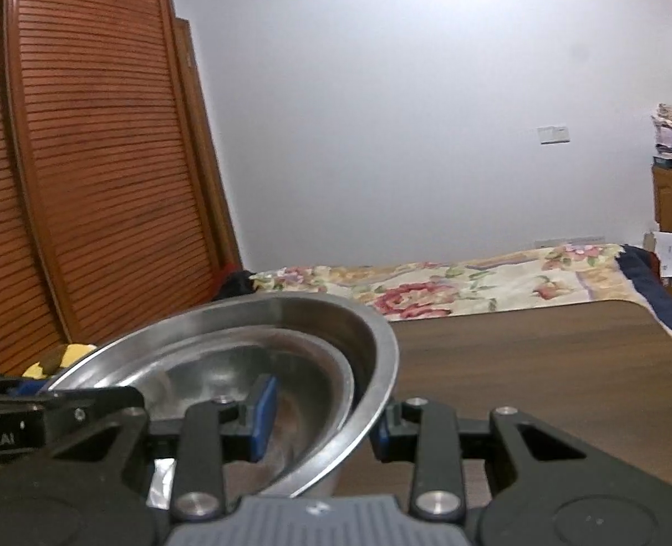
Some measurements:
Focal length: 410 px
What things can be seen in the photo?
There are two shiny metal bowls, a brown table, floral fabric, slatted reddish-brown doors and a white wall switch.
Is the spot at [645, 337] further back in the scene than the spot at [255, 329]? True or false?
True
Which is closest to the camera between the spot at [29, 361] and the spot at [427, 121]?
the spot at [29, 361]
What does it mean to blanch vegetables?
Boil briefly, then cool quickly
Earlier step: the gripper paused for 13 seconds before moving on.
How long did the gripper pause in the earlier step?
It paused for 13 seconds.
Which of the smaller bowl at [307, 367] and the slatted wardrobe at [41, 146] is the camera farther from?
The slatted wardrobe is farther.
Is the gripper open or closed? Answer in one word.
Open
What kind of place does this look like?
It looks like a room in a home, probably a bedroom.
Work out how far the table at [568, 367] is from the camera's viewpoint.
That's 13 inches.
